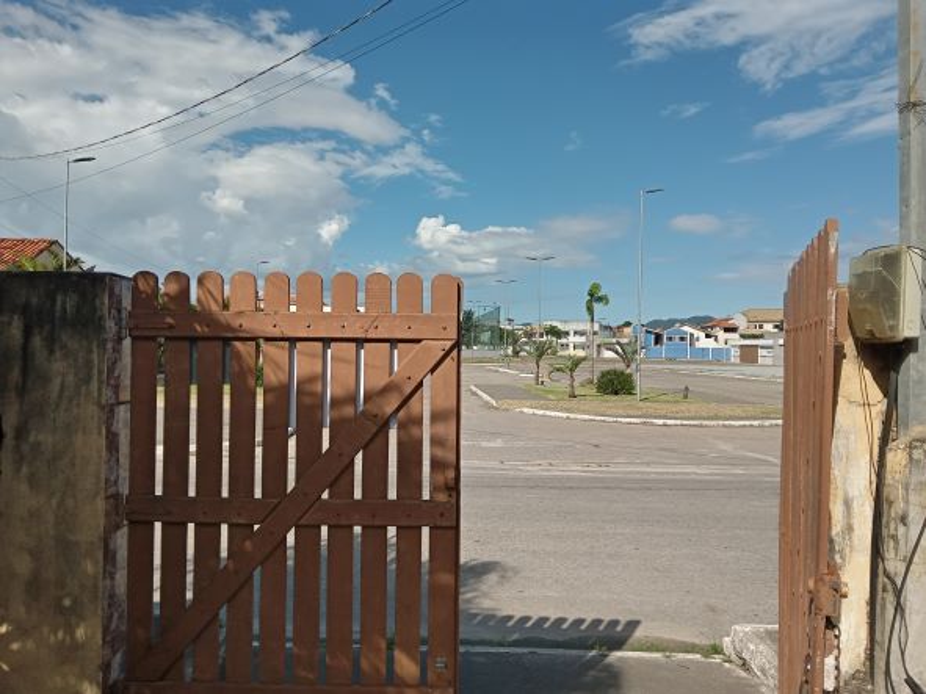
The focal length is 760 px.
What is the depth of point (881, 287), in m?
2.799
